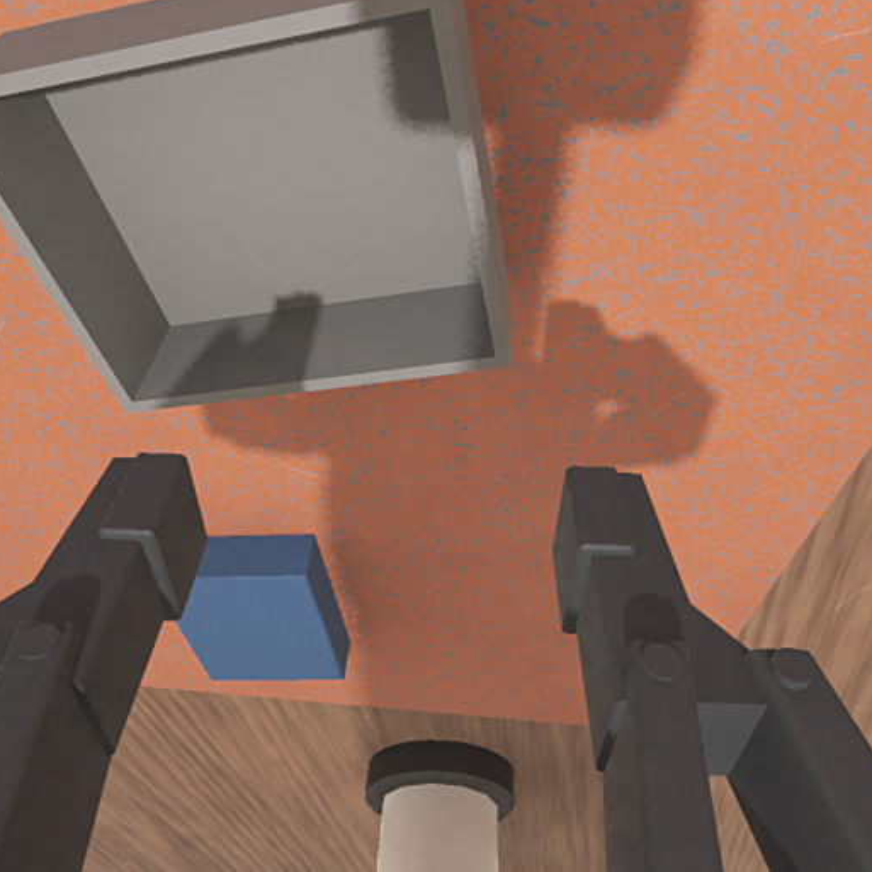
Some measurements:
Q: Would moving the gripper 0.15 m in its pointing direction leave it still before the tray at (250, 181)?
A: nope
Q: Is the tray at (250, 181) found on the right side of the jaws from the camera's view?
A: nope
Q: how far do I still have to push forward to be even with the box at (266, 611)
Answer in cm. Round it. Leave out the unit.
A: 10
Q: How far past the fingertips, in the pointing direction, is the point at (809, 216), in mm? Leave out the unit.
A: 108
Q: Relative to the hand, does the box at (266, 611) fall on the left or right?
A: left
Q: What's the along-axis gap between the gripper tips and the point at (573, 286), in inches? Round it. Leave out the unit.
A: 4
